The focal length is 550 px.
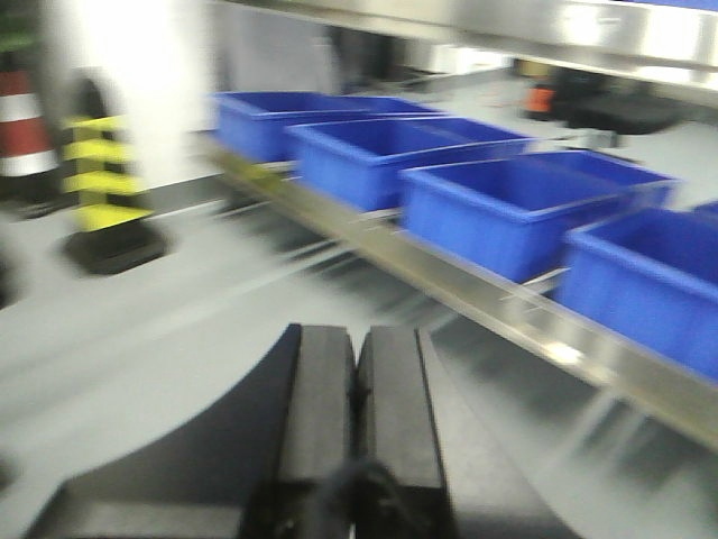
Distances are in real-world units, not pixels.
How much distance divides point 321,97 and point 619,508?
1.798 m

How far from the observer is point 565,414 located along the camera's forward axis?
55.53 inches

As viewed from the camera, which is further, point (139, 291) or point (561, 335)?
point (139, 291)

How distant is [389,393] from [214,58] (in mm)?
2261

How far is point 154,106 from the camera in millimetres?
2149

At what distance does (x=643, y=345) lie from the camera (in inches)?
40.65

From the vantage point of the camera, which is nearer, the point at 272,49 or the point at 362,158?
the point at 362,158

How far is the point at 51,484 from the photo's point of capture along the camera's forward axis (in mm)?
1114

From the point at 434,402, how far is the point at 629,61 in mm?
970

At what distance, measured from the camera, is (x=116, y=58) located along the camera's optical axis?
2007 mm

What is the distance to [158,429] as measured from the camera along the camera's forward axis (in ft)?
4.131

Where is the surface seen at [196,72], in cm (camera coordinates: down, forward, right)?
(-67.3, 219.4, -58.2)

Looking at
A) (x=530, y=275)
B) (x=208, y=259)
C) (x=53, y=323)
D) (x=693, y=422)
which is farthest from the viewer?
(x=208, y=259)

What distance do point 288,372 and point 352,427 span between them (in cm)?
1.6

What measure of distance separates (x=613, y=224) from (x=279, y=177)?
3.219 feet

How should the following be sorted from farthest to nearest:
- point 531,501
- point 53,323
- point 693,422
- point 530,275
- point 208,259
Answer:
point 208,259 > point 53,323 > point 530,275 > point 693,422 > point 531,501

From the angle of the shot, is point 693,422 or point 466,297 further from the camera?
point 466,297

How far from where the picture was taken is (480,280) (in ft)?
4.047

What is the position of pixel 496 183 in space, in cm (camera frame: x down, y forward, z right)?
(-17.5, 160.1, 43.1)

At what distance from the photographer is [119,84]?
2.045m

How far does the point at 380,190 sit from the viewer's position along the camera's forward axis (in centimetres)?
150.7

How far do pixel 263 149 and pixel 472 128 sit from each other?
76.8cm

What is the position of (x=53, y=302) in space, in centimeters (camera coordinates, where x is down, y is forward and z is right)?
(17.3, 166.9, -86.7)
